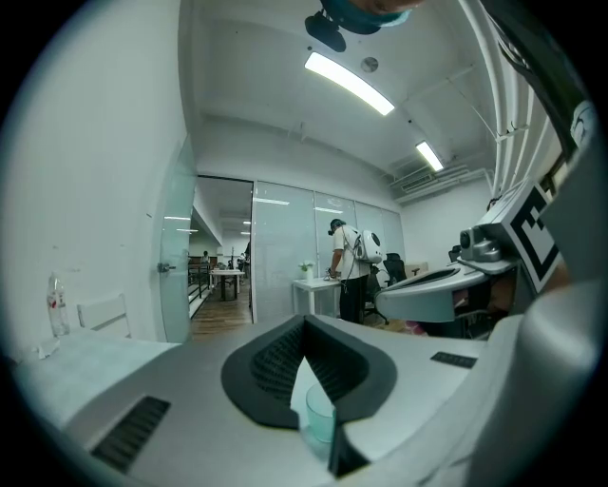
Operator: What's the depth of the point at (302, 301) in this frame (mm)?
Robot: 2068
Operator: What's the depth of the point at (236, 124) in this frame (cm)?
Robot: 200.0
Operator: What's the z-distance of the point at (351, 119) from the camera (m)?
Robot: 2.009
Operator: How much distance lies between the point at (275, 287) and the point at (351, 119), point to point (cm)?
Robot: 310.9
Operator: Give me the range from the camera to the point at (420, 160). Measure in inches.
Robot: 112.1
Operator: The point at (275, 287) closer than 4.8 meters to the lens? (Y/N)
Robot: Y
